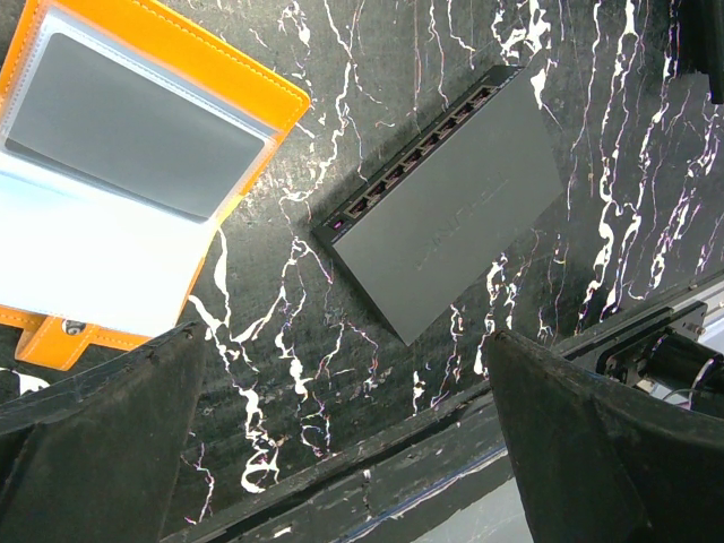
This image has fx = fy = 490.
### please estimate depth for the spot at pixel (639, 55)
Roughly 38.0 cm.

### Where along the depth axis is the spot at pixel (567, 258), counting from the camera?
It's 42.9 cm away.

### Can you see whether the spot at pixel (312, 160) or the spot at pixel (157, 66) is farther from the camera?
That would be the spot at pixel (312, 160).

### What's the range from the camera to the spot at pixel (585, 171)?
It's about 39.7 cm away.

